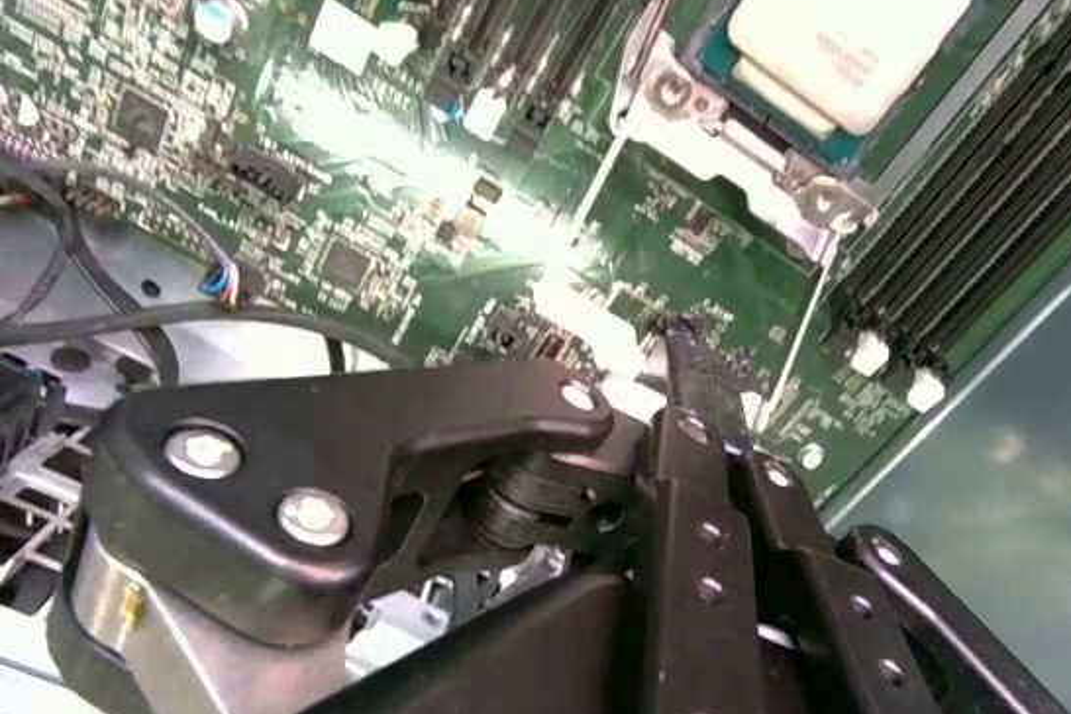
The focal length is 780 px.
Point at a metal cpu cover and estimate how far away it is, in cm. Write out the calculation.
Pixel: (677, 114)
Endpoints: (639, 80), (833, 240)
Size in pixels = sqrt((833 - 639)^2 + (240 - 80)^2) = 251 px
Physical size ≈ 6.1 cm
Distance from the camera = focal length * physical size / size in pixels = 780 * 6.1 / 251 = 19.0 cm
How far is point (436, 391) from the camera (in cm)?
9.9
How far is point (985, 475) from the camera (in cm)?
20.1
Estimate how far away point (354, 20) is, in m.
0.181
